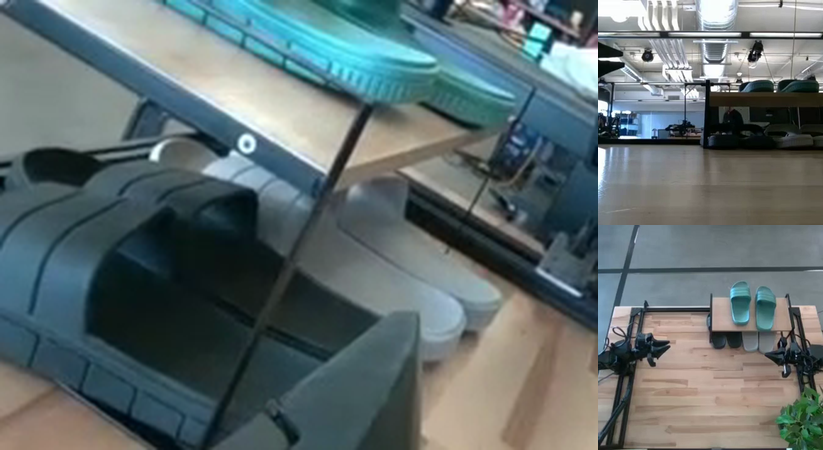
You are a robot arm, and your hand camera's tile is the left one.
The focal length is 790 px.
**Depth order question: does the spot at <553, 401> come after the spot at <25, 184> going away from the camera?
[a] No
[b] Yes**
[b]

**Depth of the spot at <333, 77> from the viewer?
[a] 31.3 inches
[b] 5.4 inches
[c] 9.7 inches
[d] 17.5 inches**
[d]

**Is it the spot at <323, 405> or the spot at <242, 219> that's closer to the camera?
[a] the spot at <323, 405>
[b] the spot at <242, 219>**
[a]

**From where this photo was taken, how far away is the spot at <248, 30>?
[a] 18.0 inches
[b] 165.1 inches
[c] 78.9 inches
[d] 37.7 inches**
[a]

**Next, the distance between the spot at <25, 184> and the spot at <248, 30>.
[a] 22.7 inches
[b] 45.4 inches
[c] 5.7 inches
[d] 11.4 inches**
[c]

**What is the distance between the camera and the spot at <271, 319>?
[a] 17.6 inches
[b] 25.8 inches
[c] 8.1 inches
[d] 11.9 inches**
[a]

